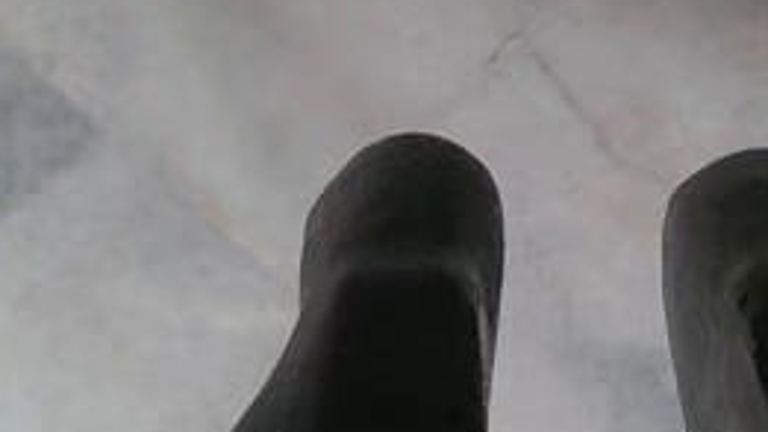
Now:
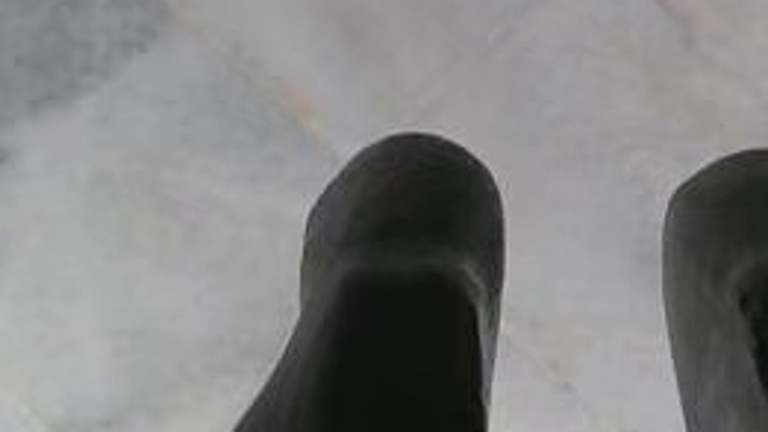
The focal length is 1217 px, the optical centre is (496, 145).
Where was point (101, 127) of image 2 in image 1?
[27, 243]
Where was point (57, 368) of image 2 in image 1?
out of view
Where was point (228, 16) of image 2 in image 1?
[151, 130]
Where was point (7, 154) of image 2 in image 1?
out of view
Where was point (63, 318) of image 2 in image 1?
out of view
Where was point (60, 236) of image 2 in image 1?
out of view
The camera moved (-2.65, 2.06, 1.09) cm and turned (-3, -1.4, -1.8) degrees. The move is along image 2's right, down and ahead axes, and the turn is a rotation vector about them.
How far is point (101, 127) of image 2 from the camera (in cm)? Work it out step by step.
In image 1: (27, 243)
Lens distortion: small
Without the rotation = (27, 243) rotated by (3, 1.4, 1.8) degrees = (60, 164)
Disparity in x = 60 - 101 = -41 px
Pixels from centre = 60 - 496 = -436 px
Depth = (focal length * move right - pixels from centre * move ahead) / disparity = (1217 * (-2.65) - (-436) * 1.09) / (-41) = (-3225.05 - (-475.24)) / (-41) = -2749.81 / (-41) = 67.1 cm
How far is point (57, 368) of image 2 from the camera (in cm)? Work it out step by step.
In image 1: out of view, so can't triangulate
Estimated depth ≈ 69.6 cm
